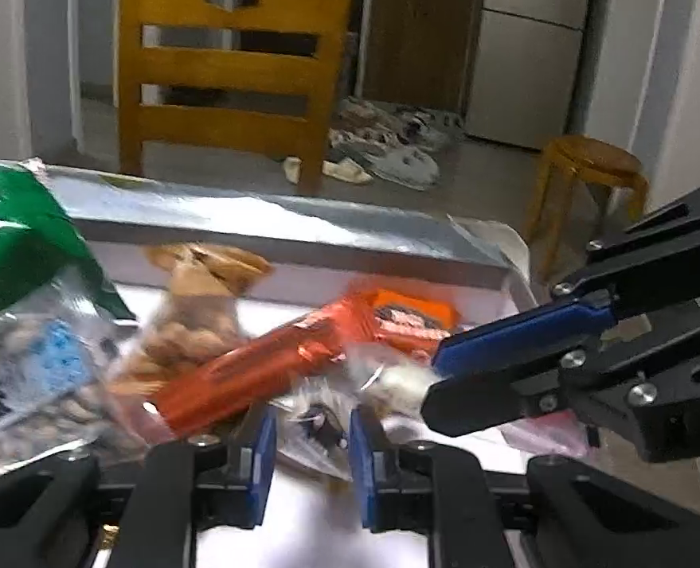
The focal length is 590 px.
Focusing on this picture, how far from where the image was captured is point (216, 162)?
2579 millimetres

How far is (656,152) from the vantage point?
1.880m

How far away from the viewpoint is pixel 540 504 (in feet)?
0.297

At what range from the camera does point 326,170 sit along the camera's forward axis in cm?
255.9

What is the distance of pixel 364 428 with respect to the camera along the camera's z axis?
0.426 feet

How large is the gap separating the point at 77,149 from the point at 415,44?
2023 mm

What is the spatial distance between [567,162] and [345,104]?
179.1 centimetres

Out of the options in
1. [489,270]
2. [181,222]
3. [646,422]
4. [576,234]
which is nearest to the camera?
[646,422]

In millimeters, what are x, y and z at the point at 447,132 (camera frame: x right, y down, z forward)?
(550, -837, 3194)

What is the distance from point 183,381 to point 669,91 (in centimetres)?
210.7

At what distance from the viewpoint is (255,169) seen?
8.368 feet

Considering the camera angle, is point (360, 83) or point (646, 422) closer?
point (646, 422)

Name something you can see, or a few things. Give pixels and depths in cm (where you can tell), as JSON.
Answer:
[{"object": "orange wrapped bar", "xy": [250, 377], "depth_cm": 21.0}, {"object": "small clear packet", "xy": [315, 434]}]

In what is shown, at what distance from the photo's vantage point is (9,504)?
2.98 inches

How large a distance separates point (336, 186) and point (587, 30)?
1.781 metres

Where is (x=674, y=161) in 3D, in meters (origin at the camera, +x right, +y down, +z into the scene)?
(1.146, -0.422, 1.828)

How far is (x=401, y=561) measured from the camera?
179 millimetres

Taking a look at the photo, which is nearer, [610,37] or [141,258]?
[141,258]
